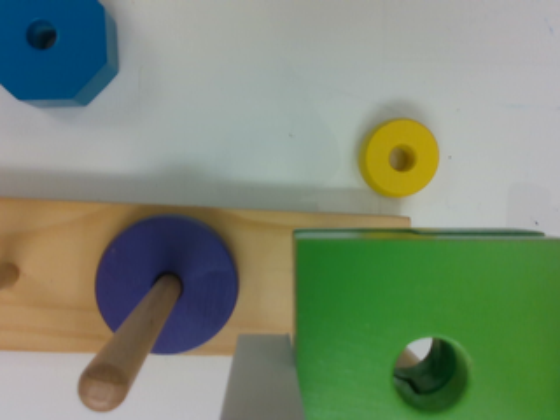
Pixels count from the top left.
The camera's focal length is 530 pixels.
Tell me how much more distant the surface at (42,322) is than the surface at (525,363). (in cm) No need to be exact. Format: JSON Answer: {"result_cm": 19}
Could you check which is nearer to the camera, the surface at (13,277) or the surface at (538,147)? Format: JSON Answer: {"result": "surface at (13,277)"}
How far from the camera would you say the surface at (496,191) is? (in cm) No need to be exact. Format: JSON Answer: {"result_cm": 34}
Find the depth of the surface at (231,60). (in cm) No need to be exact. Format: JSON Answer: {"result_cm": 32}
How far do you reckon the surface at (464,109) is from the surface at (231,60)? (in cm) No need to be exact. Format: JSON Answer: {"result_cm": 15}
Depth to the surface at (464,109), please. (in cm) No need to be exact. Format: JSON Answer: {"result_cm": 33}
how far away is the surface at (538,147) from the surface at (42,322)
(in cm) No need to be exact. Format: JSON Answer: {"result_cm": 31}
